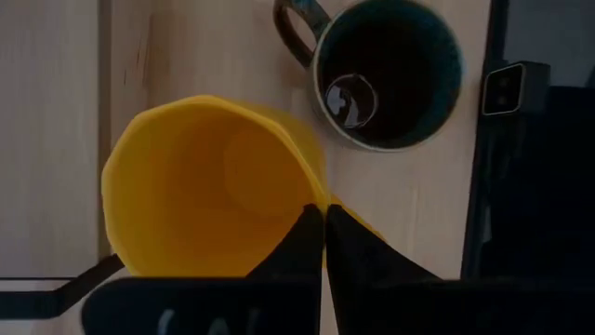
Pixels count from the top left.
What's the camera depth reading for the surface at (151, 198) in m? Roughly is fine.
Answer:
approx. 0.14 metres
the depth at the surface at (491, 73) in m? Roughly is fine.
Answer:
approx. 0.30 metres
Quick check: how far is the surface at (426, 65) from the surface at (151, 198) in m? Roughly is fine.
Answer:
approx. 0.21 metres
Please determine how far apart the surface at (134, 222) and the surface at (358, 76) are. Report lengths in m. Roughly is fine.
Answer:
approx. 0.23 metres
